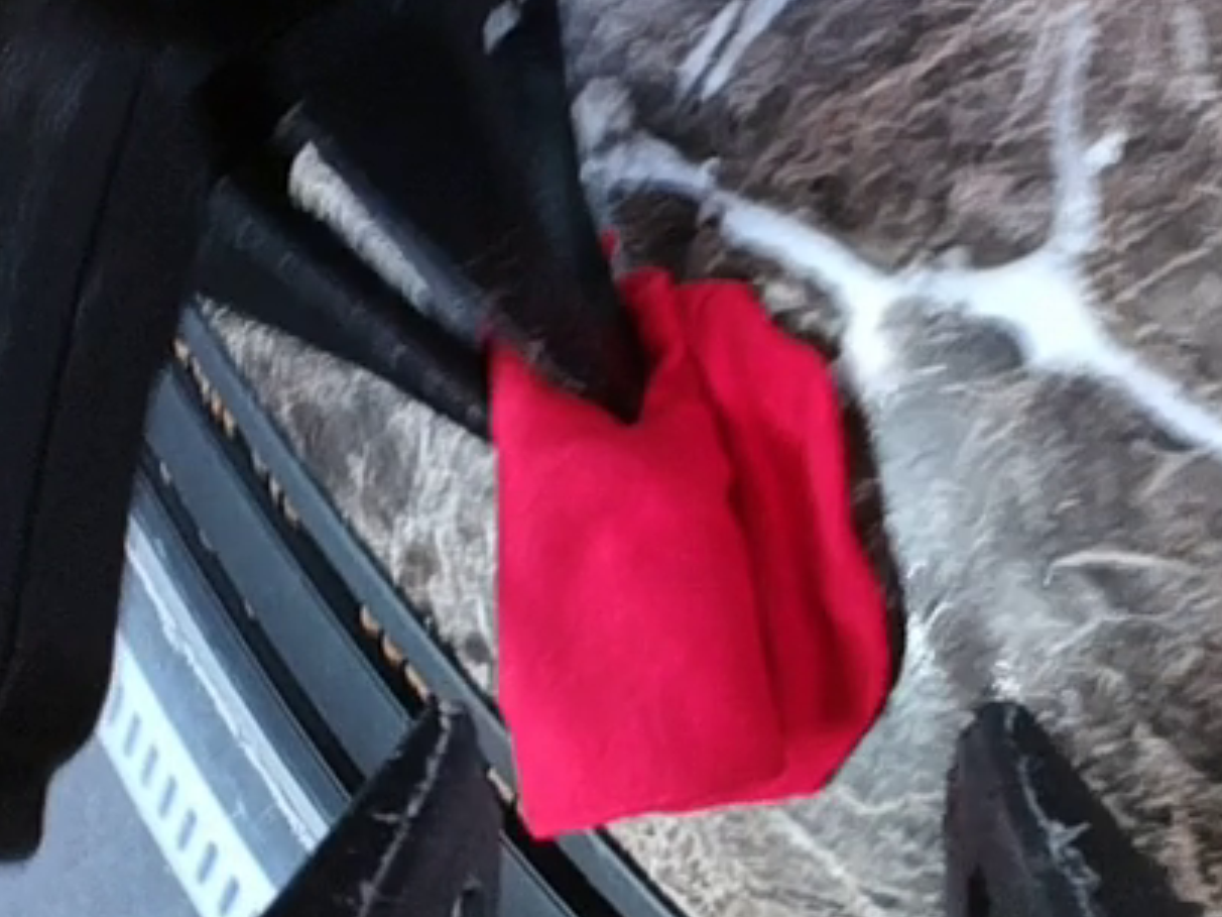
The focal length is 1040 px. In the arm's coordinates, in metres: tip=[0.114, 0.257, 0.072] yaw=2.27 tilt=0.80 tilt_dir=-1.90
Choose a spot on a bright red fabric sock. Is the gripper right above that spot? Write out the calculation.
Bright red fabric sock: pixel (691, 594)
Spot straight below the gripper: (953, 589)
Gap right in the picture: about -0.028 m
Gap up in the picture: about 0.000 m
Picture right, in the arm's axes = (cos(yaw), sin(yaw)) = (cos(2.27), sin(2.27)) = (-0.644, 0.765)
Picture up, in the arm's axes = (-sin(yaw), cos(yaw)) = (-0.765, -0.644)
Move = gap right * picture right + gap up * picture up = -0.028 * (-0.644, 0.765) + 0.000 * (-0.765, -0.644) = (0.018, -0.021) m
Goal = tip + move = (0.114, 0.257) + (0.018, -0.021) = (0.132, 0.236) m
Length of the move = sqrt(0.018^2 + (-0.021)^2) = 0.028 m
Lined up (within 0.02 m)? 0.028 >= 0.02, so no
